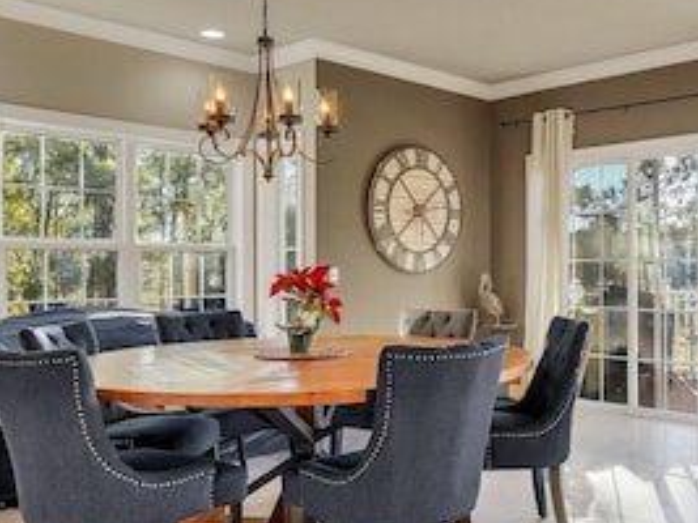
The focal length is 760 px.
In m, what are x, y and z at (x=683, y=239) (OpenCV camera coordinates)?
(2.45, -0.17, 5.24)

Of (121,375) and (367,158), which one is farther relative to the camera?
(367,158)

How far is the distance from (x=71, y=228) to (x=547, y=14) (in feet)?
10.7

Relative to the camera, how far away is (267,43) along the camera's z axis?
3.56 meters

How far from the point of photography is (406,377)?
2247 millimetres

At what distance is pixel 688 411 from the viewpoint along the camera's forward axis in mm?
5184

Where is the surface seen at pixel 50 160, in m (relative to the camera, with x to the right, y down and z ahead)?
(-1.76, -0.62, 5.16)

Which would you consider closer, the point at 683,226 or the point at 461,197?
the point at 683,226

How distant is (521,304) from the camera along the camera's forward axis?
6.29m

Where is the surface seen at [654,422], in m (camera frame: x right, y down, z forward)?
(2.23, 1.17, 5.24)

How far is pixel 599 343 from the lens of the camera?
19.2 ft

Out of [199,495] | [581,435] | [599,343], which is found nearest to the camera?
[199,495]

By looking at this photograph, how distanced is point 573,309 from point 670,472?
6.96ft

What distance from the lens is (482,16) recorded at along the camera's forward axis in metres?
4.72

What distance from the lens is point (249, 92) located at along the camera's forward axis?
234 inches

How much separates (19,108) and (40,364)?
3.10 metres

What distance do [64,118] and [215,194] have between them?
1131mm

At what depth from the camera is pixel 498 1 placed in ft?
14.5

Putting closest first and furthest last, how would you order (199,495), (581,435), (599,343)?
1. (199,495)
2. (581,435)
3. (599,343)

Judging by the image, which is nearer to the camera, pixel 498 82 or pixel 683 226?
pixel 683 226

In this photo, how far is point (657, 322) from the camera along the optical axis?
5397 millimetres

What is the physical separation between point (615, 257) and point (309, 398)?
159 inches

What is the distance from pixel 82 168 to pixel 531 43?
3064 millimetres
